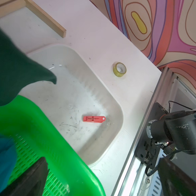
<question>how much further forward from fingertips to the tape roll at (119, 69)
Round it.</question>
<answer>33 centimeters</answer>
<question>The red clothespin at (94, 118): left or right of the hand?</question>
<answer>Left</answer>
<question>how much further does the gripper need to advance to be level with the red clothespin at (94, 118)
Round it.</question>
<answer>17 centimeters</answer>
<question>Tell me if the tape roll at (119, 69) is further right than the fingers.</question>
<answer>Yep</answer>
